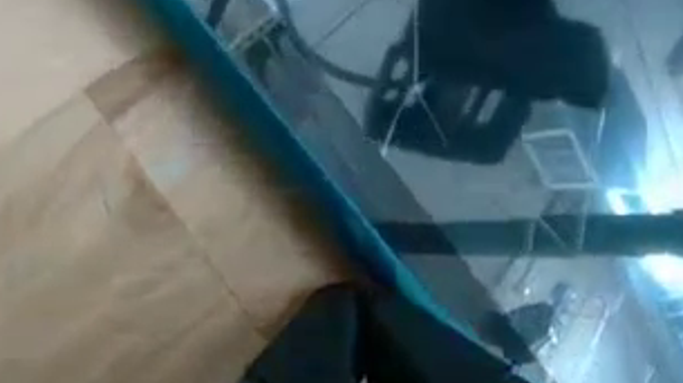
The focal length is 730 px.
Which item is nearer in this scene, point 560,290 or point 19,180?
point 19,180

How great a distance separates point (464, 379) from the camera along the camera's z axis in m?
0.073

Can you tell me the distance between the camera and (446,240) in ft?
0.389

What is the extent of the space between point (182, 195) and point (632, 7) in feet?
0.368

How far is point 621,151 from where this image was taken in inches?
5.98

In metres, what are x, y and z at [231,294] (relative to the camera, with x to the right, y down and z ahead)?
(-0.014, 0.013, 0.091)

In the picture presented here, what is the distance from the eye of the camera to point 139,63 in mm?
86

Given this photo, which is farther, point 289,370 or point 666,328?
point 666,328

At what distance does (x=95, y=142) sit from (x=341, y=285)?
1.54 inches

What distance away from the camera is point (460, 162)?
12.1 centimetres

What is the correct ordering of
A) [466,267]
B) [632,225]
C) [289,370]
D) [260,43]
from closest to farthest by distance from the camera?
1. [289,370]
2. [260,43]
3. [466,267]
4. [632,225]

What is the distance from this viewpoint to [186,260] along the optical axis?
87mm

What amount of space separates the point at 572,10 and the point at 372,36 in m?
0.052

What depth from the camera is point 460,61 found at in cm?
12.2

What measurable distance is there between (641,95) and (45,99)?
0.124 m

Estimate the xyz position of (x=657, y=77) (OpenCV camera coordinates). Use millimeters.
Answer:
(68, -25, 161)

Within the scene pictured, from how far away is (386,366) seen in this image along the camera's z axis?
84 mm

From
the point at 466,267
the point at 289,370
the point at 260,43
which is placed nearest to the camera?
the point at 289,370

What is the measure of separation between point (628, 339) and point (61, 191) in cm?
11.7

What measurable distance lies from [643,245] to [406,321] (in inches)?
3.41

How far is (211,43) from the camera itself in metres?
0.092

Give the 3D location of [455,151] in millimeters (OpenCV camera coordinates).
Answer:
(18, -7, 121)

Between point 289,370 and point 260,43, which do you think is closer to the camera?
point 289,370
